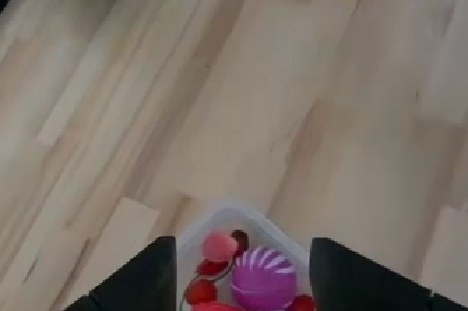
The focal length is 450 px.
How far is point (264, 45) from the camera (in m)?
0.476
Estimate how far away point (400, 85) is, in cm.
44.0
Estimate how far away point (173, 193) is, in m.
0.436
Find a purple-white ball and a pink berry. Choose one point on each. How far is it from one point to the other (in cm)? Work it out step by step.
Purple-white ball: at (263, 278), depth: about 35.2 cm
Pink berry: at (220, 244), depth: about 37.5 cm
Offset across the image: about 4.0 cm
Depth offset = 37.5 - 35.2 = 2.3 cm
Distance = sqrt(offset across the image^2 + depth offset^2) = sqrt(4.0^2 + 2.3^2) = 4.6 cm
